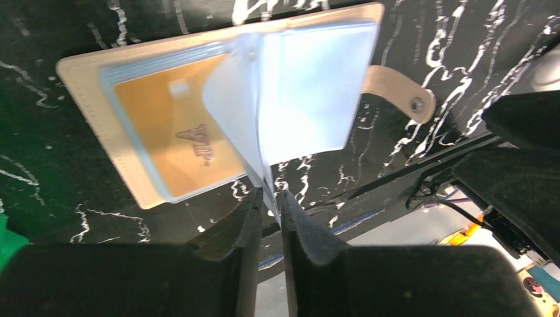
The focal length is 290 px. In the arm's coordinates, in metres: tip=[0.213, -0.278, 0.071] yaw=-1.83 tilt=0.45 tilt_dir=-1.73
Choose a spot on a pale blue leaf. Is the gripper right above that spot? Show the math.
Pale blue leaf: pixel (234, 111)
Going straight down, the gripper lands at: (251, 162)
Error right in the picture ≈ -0.003 m
Error up in the picture ≈ 0.030 m
Picture right, in the arm's axes = (cos(yaw), sin(yaw)) = (cos(-1.83), sin(-1.83)) = (-0.256, -0.967)
Picture up, in the arm's axes = (-sin(yaw), cos(yaw)) = (0.967, -0.256)
Move = error right * picture right + error up * picture up = -0.003 * (-0.256, -0.967) + 0.030 * (0.967, -0.256) = (0.030, -0.005) m
Target = tip + move = (0.213, -0.278) + (0.030, -0.005) = (0.243, -0.283) m
Distance to move = sqrt(0.030^2 + (-0.005)^2) = 0.030 m
Lined up (within 0.02 m)? 0.030 >= 0.02, so no
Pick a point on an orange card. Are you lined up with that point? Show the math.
Orange card: pixel (172, 131)
Going straight down, the gripper lands at: (251, 162)
Error right in the picture ≈ -0.035 m
Error up in the picture ≈ 0.021 m
Picture right, in the arm's axes = (cos(yaw), sin(yaw)) = (cos(-1.83), sin(-1.83)) = (-0.256, -0.967)
Picture up, in the arm's axes = (-sin(yaw), cos(yaw)) = (0.967, -0.256)
Move = error right * picture right + error up * picture up = -0.035 * (-0.256, -0.967) + 0.021 * (0.967, -0.256) = (0.029, 0.028) m
Target = tip + move = (0.213, -0.278) + (0.029, 0.028) = (0.242, -0.250) m
Distance to move = sqrt(0.029^2 + 0.028^2) = 0.040 m
Lined up (within 0.02 m)? 0.040 >= 0.02, so no
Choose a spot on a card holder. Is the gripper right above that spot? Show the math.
Card holder: pixel (79, 75)
Going straight down, the gripper lands at: (251, 162)
Error right in the picture ≈ -0.063 m
Error up in the picture ≈ 0.060 m
Picture right, in the arm's axes = (cos(yaw), sin(yaw)) = (cos(-1.83), sin(-1.83)) = (-0.256, -0.967)
Picture up, in the arm's axes = (-sin(yaw), cos(yaw)) = (0.967, -0.256)
Move = error right * picture right + error up * picture up = -0.063 * (-0.256, -0.967) + 0.060 * (0.967, -0.256) = (0.074, 0.046) m
Target = tip + move = (0.213, -0.278) + (0.074, 0.046) = (0.287, -0.232) m
Distance to move = sqrt(0.074^2 + 0.046^2) = 0.087 m
Lined up (within 0.02 m)? 0.087 >= 0.02, so no
